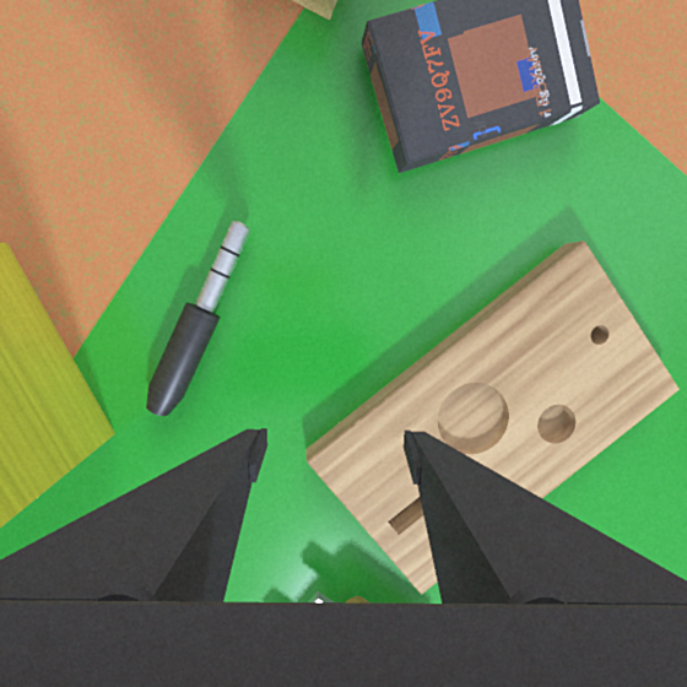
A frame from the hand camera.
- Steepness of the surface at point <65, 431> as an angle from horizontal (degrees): 90°
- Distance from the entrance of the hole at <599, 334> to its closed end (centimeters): 0.8 centimetres
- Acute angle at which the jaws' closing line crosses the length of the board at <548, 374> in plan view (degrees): 39°
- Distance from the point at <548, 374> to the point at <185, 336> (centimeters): 12.0 centimetres
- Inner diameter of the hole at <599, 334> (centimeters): 0.7 centimetres
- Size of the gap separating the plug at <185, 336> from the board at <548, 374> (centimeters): 4.5 centimetres
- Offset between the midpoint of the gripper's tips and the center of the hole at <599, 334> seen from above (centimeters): 9.6 centimetres
